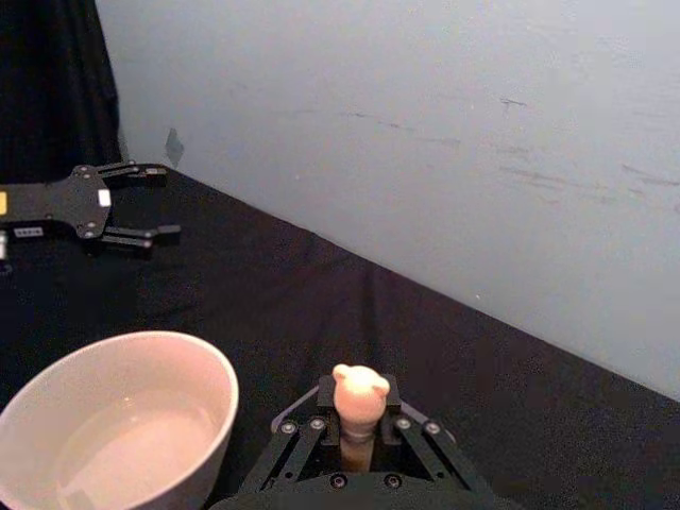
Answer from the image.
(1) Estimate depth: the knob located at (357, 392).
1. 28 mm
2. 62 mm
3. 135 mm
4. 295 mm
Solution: 3
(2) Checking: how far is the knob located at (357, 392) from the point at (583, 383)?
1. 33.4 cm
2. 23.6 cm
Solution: 1
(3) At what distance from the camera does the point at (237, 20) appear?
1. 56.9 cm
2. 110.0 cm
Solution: 1
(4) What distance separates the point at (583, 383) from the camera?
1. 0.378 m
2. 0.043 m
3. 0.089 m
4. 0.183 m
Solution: 1
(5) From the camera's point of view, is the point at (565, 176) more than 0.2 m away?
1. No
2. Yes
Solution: 2
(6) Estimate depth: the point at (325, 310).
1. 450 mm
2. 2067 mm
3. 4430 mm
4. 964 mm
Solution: 1
